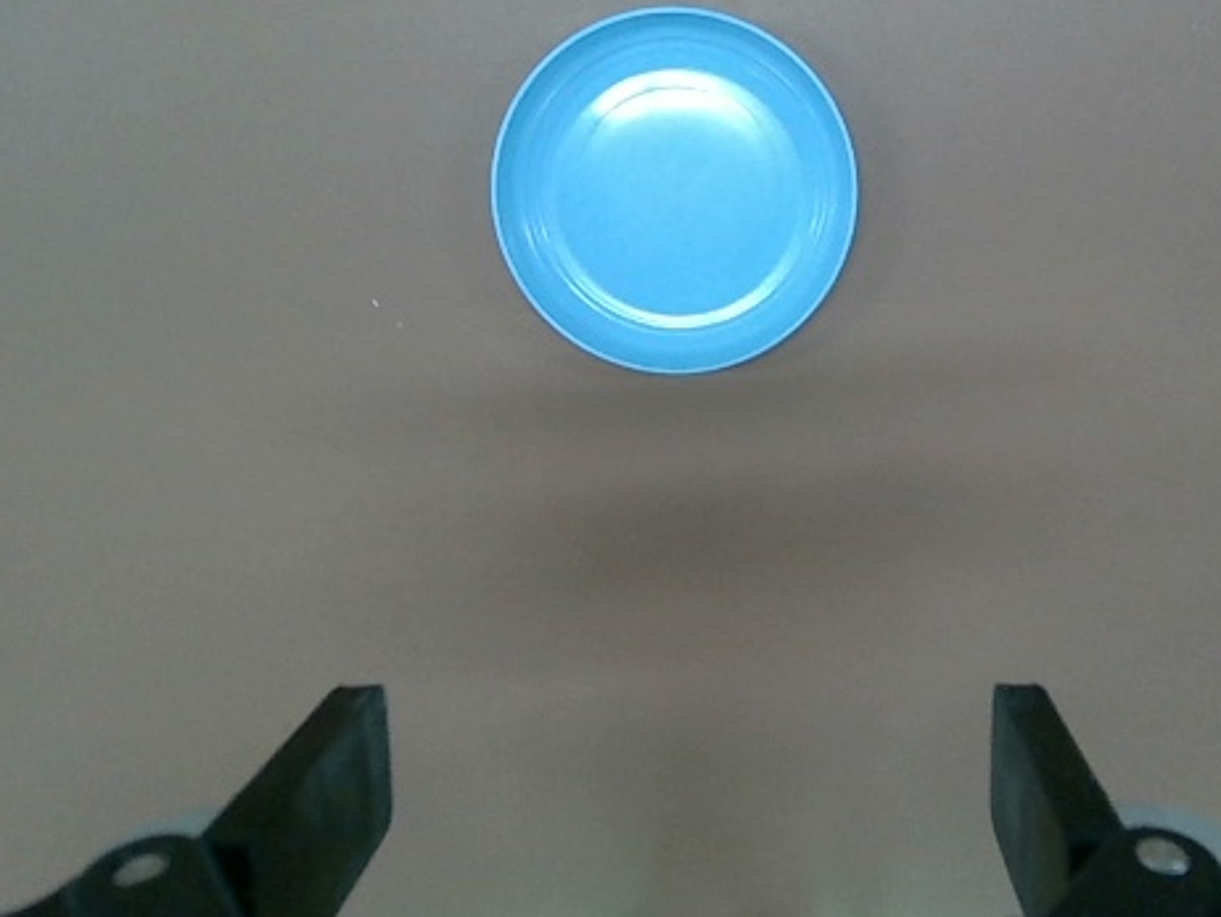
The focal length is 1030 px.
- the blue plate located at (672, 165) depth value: 57 centimeters.
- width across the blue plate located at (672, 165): 20 centimeters.
